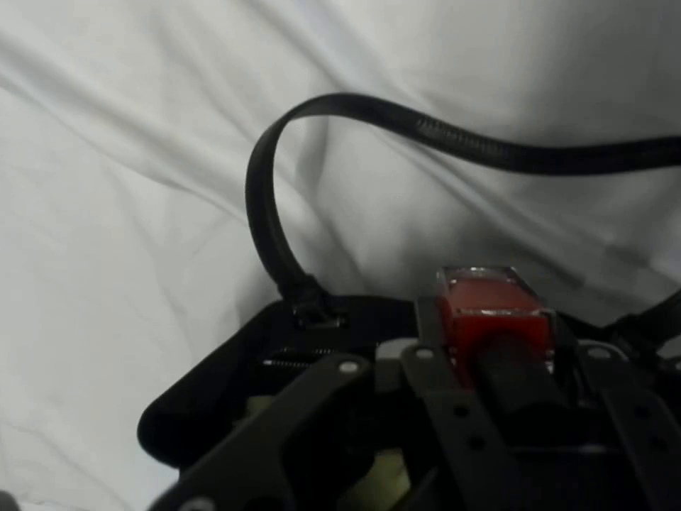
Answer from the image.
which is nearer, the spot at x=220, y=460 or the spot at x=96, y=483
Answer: the spot at x=220, y=460
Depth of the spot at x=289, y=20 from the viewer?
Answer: ~0.274 meters
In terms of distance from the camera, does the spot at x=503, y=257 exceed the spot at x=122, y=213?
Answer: no
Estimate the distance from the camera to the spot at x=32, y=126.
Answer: ~0.348 meters
